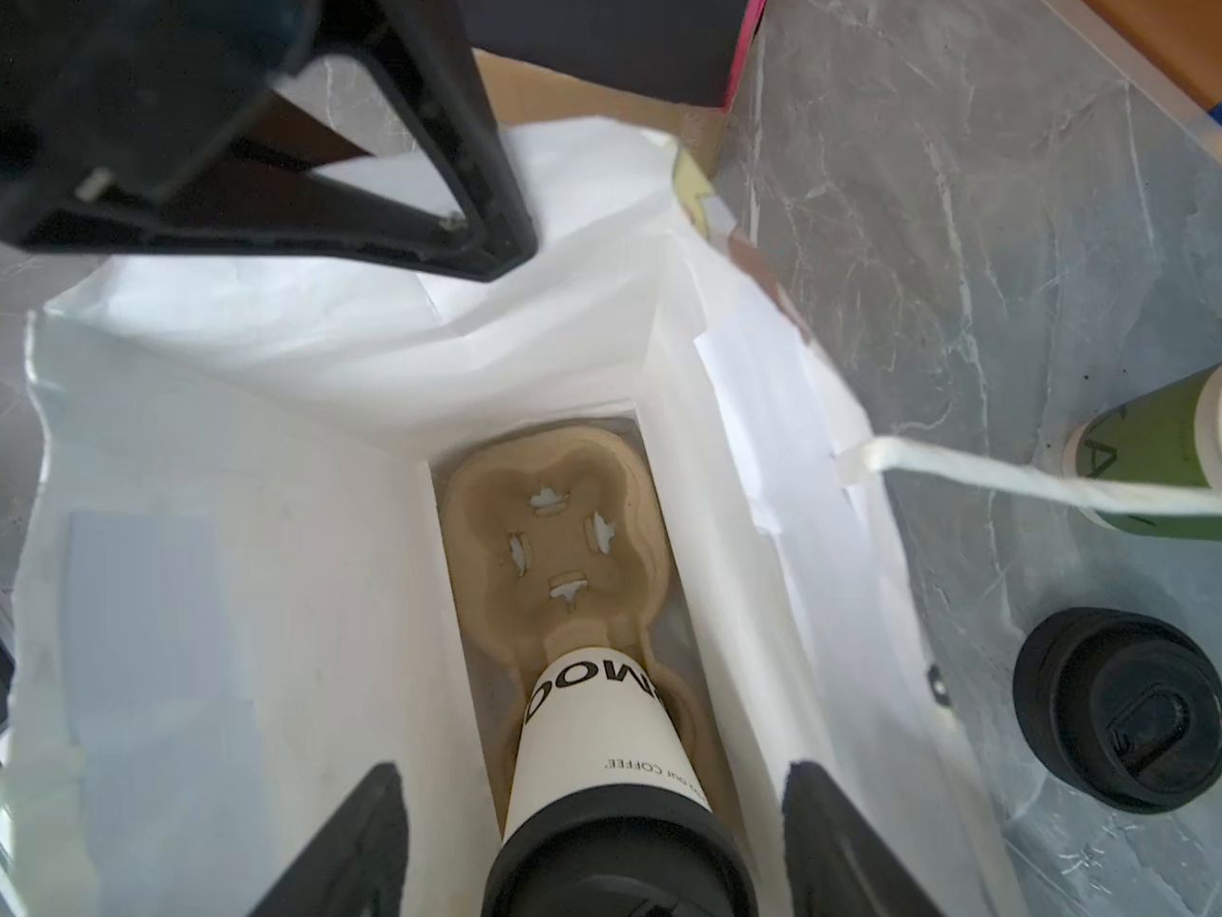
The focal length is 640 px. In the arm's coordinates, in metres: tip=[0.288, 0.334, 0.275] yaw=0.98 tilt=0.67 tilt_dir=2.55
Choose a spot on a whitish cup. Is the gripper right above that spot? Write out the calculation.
Whitish cup: at (612, 749)
Where the gripper would land: (600, 652)
Gap right in the picture ≈ 0.005 m
Gap up in the picture ≈ -0.023 m
Picture right, in the arm's axes = (cos(yaw), sin(yaw)) = (cos(0.98), sin(0.98)) = (0.557, 0.830)
Picture up, in the arm's axes = (-sin(yaw), cos(yaw)) = (-0.830, 0.557)
Move = gap right · picture right + gap up · picture up = 0.005 · (0.557, 0.830) + (-0.023) · (-0.830, 0.557) = (0.022, -0.009) m
Goal = tip + move = (0.288, 0.334) + (0.022, -0.009) = (0.310, 0.325) m
Distance to move = √(0.022² + (-0.009)²) = 0.024 m
Lined up (within 0.02 m)? 0.024 ≥ 0.02, so no
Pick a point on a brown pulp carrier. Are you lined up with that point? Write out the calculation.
Brown pulp carrier: at (554, 538)
Where the gripper would land: (600, 652)
Gap right in the picture ≈ -0.024 m
Gap up in the picture ≈ 0.050 m
Picture right, in the arm's axes = (cos(yaw), sin(yaw)) = (cos(0.98), sin(0.98)) = (0.557, 0.830)
Picture up, in the arm's axes = (-sin(yaw), cos(yaw)) = (-0.830, 0.557)
Move = gap right · picture right + gap up · picture up = -0.024 · (0.557, 0.830) + 0.050 · (-0.830, 0.557) = (-0.055, 0.008) m
Goal = tip + move = (0.288, 0.334) + (-0.055, 0.008) = (0.233, 0.342) m
Distance to move = √((-0.055)² + 0.008²) = 0.056 m
Lined up (within 0.02 m)? 0.056 ≥ 0.02, so no
